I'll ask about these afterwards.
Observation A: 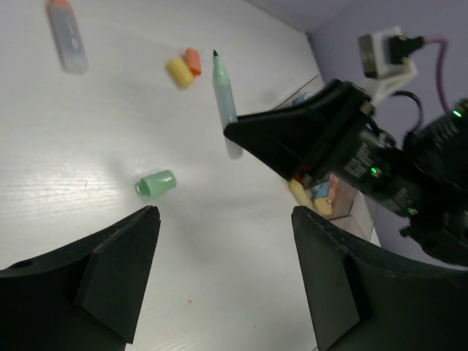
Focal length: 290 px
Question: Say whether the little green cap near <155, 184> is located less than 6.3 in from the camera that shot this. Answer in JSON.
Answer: {"answer": false}

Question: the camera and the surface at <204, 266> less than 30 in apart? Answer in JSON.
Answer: {"answer": true}

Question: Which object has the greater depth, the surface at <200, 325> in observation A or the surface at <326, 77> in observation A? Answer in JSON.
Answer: {"answer": "surface at <326, 77> in observation A"}

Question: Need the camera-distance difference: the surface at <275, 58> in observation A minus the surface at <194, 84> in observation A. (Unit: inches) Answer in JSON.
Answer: {"answer_in": 8.5}

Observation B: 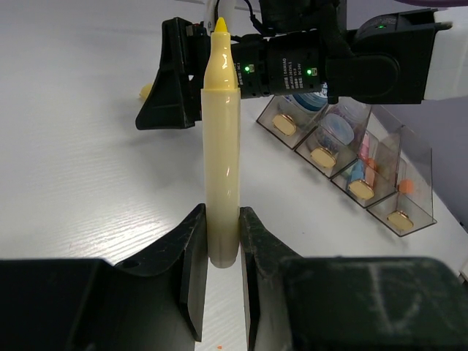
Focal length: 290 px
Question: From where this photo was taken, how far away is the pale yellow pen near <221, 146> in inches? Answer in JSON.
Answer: {"answer_in": 4.2}

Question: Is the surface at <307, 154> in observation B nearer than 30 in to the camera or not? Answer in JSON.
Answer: {"answer": true}

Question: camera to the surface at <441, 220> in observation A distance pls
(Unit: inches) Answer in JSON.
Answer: {"answer_in": 10.2}

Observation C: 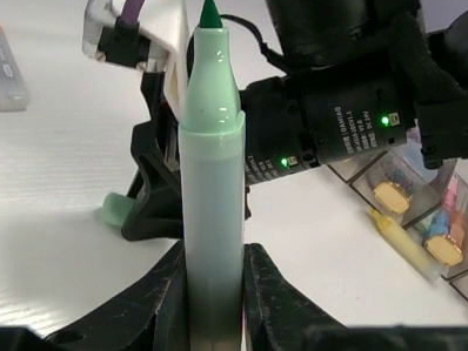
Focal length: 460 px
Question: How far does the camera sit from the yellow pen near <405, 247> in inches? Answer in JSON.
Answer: {"answer_in": 19.3}

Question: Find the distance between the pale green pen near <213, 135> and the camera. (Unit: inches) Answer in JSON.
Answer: {"answer_in": 3.7}

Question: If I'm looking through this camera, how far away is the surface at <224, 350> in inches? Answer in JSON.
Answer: {"answer_in": 1.6}

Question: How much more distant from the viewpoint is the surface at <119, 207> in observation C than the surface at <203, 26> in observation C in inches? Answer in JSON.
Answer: {"answer_in": 9.5}

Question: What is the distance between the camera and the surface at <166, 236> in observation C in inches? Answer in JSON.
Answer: {"answer_in": 12.8}

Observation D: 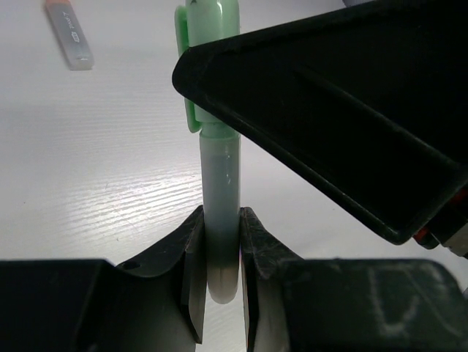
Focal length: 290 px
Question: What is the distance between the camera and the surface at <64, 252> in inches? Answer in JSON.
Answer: {"answer_in": 8.3}

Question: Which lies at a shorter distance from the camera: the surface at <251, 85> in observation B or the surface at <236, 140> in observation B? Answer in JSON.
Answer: {"answer": "surface at <236, 140> in observation B"}

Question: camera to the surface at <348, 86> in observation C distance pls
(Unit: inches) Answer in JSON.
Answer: {"answer_in": 9.1}

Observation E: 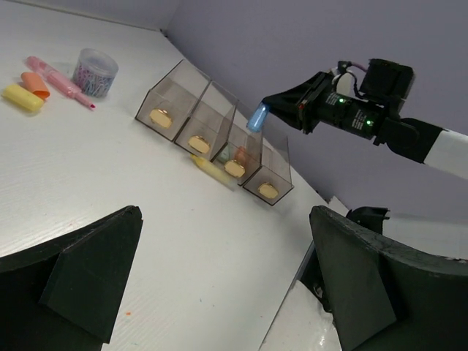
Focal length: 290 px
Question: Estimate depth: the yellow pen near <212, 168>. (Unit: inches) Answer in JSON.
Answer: {"answer_in": 20.7}

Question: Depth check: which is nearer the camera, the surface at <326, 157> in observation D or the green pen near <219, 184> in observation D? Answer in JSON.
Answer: {"answer": "surface at <326, 157> in observation D"}

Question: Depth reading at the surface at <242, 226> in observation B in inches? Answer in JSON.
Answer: {"answer_in": 4.3}

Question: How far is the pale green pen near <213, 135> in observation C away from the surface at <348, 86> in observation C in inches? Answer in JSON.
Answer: {"answer_in": 6.1}

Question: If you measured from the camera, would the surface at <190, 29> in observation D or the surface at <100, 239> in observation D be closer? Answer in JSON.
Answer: {"answer": "surface at <190, 29> in observation D"}

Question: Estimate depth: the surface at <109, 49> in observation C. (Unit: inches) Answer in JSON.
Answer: {"answer_in": 8.3}

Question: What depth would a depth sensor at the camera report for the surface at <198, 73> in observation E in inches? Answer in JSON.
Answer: {"answer_in": 27.2}

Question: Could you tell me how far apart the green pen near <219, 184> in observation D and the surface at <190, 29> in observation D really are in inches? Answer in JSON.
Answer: {"answer_in": 1.9}

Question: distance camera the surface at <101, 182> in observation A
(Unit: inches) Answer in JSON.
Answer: {"answer_in": 11.5}

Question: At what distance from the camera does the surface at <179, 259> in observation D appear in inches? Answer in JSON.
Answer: {"answer_in": 3.1}

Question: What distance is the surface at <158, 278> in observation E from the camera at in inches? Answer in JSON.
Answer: {"answer_in": 13.1}

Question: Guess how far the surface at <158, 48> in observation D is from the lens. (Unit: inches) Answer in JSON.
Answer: {"answer_in": 13.6}

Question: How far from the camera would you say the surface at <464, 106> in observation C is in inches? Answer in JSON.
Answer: {"answer_in": 7.9}

